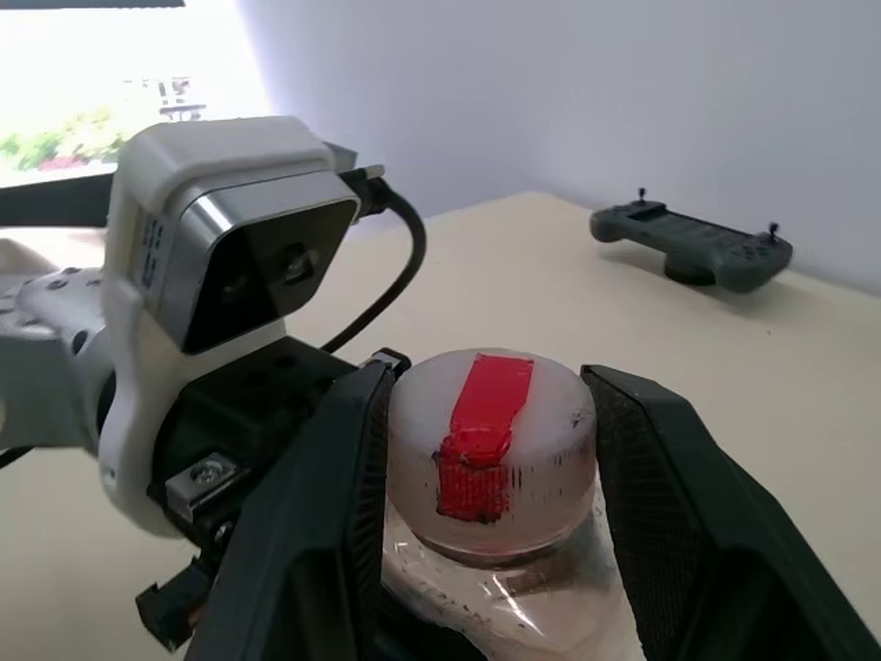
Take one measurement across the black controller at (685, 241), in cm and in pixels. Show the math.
True span ≈ 20.5 cm
Endpoints: (592, 217), (784, 267)
Span in the image = √((784 - 592)² + (267 - 217)²) = 198 px
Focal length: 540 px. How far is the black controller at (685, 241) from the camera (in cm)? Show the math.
Depth = focal length × true span / span in the image = 540 × 20.5 / 198 = 55.9 cm
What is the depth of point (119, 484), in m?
0.141
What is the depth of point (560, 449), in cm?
8.3
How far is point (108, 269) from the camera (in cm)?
12.9
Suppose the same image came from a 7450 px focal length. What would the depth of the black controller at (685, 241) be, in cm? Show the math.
Depth = focal length × true span / span in the image = 7450 × 20.5 / 198 = 771.3 cm
